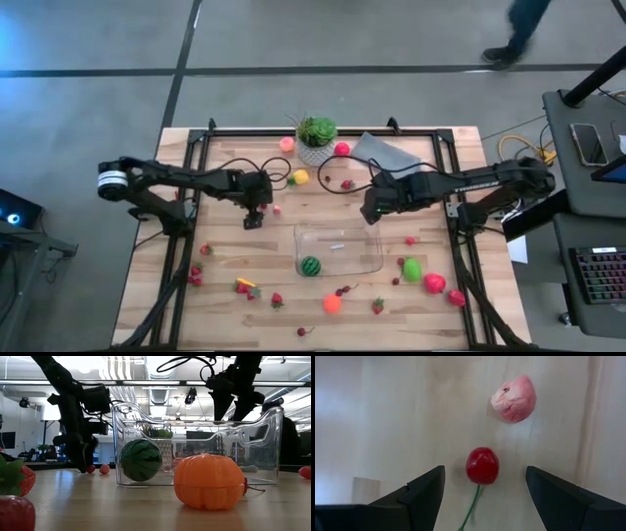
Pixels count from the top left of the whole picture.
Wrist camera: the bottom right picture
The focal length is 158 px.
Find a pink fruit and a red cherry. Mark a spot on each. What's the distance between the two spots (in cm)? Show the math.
Pink fruit: pixel (515, 398), depth: about 9.1 cm
Red cherry: pixel (482, 465), depth: about 9.7 cm
Difference across the image: about 4.4 cm
Depth difference = 9.7 - 9.1 = 0.6 cm
Distance = sqrt(difference across the image^2 + depth difference^2) = sqrt(4.4^2 + 0.6^2) = 4.4 cm
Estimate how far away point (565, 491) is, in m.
0.069
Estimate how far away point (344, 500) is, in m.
0.124
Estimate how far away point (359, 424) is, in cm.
11.9
